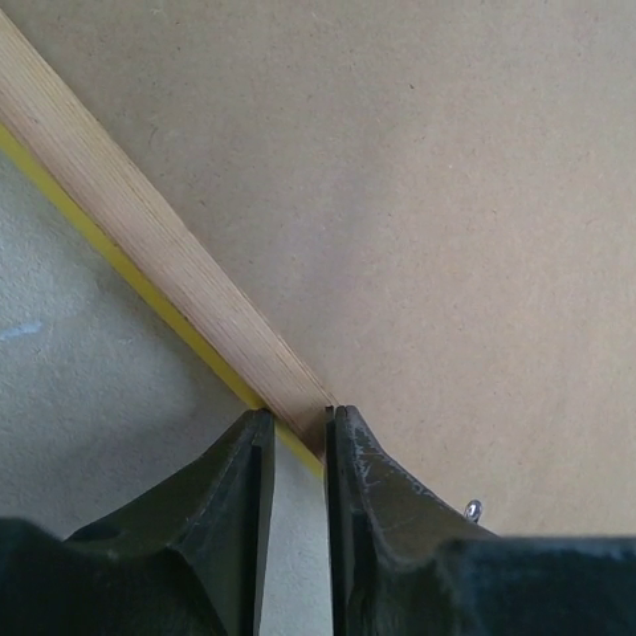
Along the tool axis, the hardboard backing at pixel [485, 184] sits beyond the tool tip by 3 in.
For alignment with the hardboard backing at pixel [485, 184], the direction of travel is right.
